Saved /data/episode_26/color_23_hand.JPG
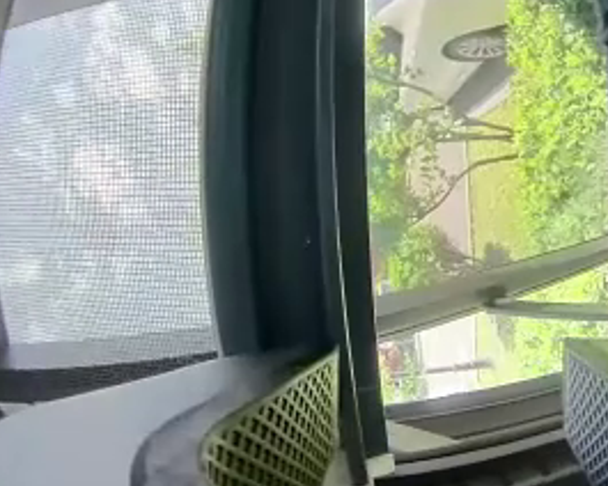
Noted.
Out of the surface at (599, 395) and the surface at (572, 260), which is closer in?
surface at (599, 395)
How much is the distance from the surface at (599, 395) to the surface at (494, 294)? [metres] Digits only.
0.258
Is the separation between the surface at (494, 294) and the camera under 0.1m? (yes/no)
no
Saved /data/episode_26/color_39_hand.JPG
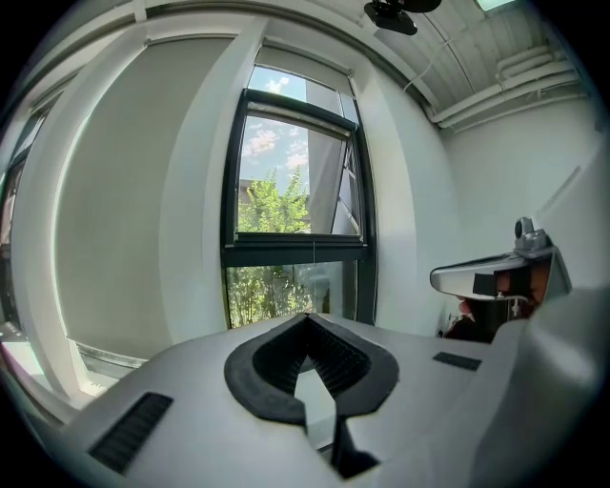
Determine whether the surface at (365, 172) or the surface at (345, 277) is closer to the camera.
surface at (365, 172)
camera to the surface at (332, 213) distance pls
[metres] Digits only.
1.009
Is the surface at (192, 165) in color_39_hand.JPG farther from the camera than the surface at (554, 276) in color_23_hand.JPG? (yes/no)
no
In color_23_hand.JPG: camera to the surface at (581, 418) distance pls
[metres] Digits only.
0.083
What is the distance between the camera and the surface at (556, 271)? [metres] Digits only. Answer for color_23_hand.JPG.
0.331
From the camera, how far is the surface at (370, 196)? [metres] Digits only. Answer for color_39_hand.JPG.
0.765
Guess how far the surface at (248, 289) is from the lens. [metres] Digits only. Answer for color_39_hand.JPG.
0.678
